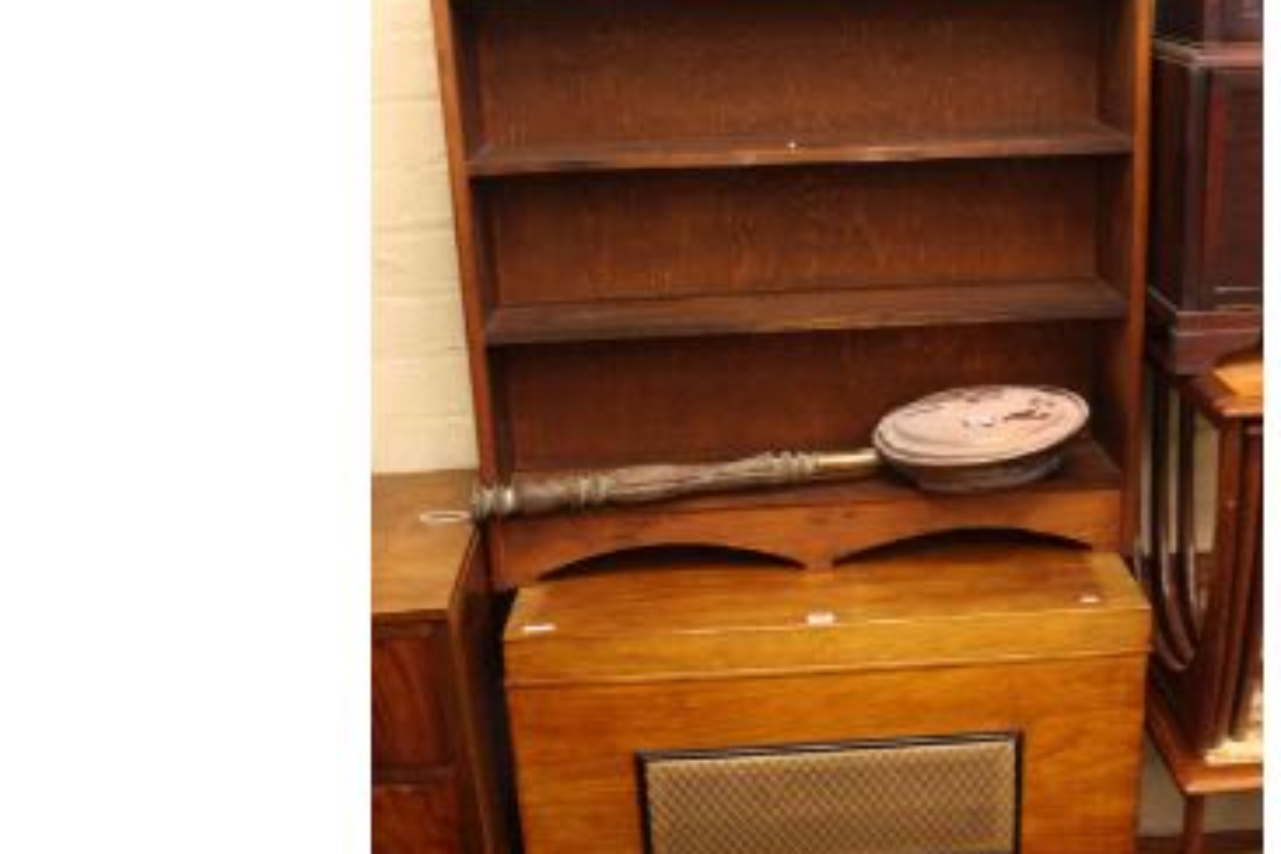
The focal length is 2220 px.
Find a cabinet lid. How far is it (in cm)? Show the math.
Location: (824, 614)
Endpoints: (509, 635), (1139, 600)
Size in pixels = √((1139 - 509)² + (635 - 600)²) = 631 px
Actual size ≈ 94.2 cm
Distance from the camera = focal length · actual size / size in pixels = 2220 · 94.2 / 631 = 331.4 cm
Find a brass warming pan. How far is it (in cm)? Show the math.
Location: (901, 442)
Endpoints: (474, 505), (1083, 421)
Size in pixels = √((1083 - 474)² + (505 - 421)²) = 615 px
Actual size ≈ 94.1 cm
Distance from the camera = focal length · actual size / size in pixels = 2220 · 94.1 / 615 = 339.7 cm
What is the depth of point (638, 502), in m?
3.420
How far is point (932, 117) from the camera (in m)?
3.538
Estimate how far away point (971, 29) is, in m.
3.507
